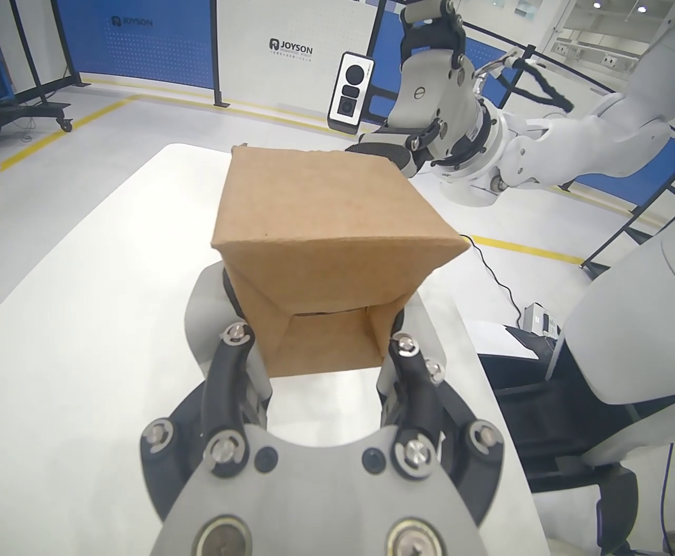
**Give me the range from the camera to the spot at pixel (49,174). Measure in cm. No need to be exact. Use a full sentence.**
The camera is separated from the spot at pixel (49,174) by 135 cm.

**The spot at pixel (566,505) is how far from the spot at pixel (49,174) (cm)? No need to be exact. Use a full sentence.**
A string stretched from the spot at pixel (49,174) to the spot at pixel (566,505) would measure 252 cm.

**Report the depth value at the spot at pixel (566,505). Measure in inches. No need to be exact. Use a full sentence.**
From the viewpoint of this photo, the spot at pixel (566,505) is 17 in away.

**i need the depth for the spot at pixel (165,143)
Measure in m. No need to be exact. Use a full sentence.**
The camera sees the spot at pixel (165,143) at a depth of 1.83 m.

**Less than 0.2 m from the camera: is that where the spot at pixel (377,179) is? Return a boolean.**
True

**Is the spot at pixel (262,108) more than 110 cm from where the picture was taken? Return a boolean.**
True

